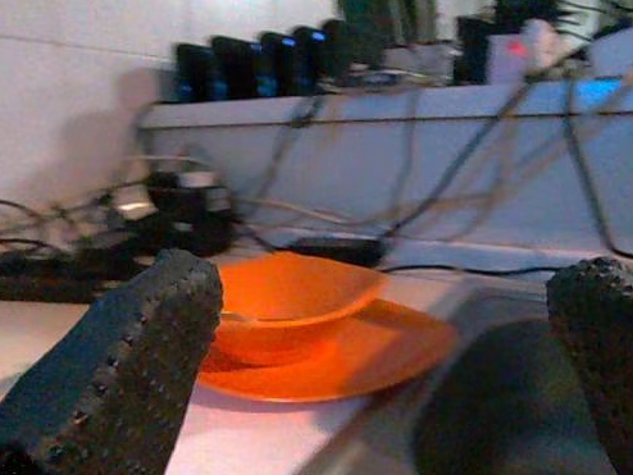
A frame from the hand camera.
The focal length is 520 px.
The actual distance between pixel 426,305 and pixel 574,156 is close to 23.1 centimetres.
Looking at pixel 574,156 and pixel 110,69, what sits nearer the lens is pixel 574,156.
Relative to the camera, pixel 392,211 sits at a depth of 69.0 centimetres.
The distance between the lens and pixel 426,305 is 56.2 centimetres.
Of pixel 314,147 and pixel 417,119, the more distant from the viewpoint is pixel 314,147.
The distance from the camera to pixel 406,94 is 63.1 centimetres.
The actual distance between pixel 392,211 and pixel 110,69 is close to 54.4 centimetres.
